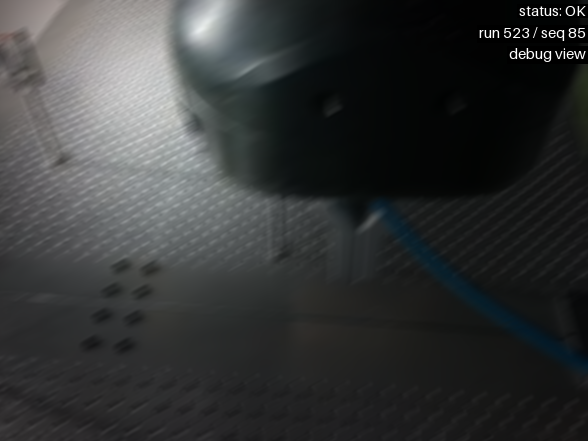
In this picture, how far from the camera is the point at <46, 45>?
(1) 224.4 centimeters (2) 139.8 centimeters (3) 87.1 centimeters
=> 3
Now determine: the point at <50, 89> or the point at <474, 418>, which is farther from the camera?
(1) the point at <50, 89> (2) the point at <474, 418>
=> 1
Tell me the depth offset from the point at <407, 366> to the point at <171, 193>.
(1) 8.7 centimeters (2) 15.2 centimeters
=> 2
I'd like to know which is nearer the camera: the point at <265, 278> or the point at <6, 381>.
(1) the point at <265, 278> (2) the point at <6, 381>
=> 2
